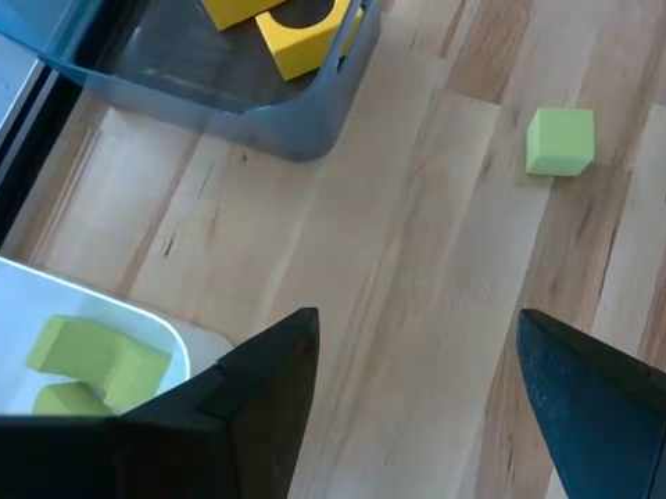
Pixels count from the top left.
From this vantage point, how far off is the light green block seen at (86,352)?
~243mm
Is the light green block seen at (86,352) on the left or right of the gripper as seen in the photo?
Left
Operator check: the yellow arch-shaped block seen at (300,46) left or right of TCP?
Left
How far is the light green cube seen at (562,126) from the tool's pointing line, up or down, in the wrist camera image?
37mm up
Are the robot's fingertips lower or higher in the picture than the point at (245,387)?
Higher
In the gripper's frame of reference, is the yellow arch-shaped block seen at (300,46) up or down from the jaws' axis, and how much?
81mm up
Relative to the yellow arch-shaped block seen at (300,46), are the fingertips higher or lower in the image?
Lower
